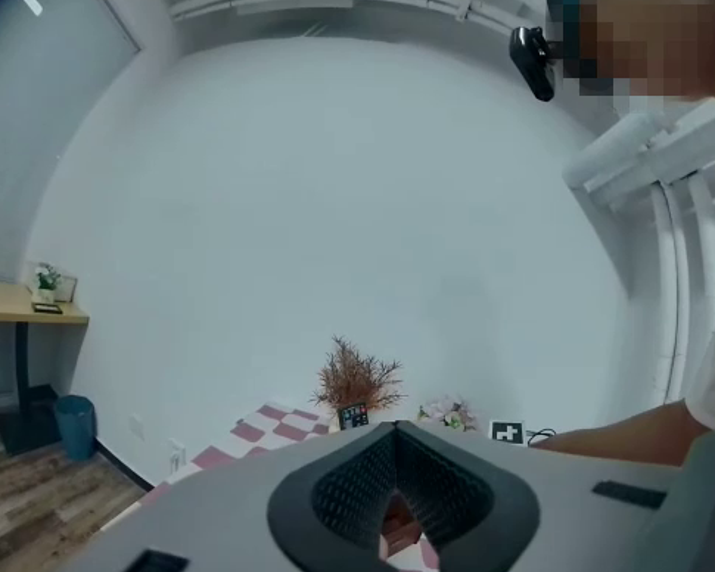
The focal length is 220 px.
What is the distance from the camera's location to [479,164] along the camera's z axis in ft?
2.51

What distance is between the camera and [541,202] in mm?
731

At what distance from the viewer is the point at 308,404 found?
24.96 inches

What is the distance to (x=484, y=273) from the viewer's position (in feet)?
2.23

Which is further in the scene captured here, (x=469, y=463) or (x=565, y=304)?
(x=565, y=304)

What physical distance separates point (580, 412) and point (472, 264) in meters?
0.81

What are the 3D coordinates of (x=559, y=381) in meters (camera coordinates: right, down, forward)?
(0.768, 0.349, 0.592)

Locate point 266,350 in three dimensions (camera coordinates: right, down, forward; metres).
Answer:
(-0.291, 0.194, 0.668)

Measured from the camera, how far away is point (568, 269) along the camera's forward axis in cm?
67.4

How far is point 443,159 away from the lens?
2.521 ft

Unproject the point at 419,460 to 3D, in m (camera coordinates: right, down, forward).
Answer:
(0.024, 0.074, 0.074)

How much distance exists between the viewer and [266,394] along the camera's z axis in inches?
25.35

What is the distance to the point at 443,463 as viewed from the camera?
6.1cm

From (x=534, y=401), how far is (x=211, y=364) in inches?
45.35

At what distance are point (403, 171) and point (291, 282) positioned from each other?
21.42 inches

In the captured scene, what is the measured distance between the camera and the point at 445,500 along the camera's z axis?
0.183 feet

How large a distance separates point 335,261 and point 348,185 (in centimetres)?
28.0

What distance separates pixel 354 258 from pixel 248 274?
0.35m

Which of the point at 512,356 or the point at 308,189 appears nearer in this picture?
the point at 512,356

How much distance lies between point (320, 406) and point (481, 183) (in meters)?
0.97

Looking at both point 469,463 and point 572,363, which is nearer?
point 469,463
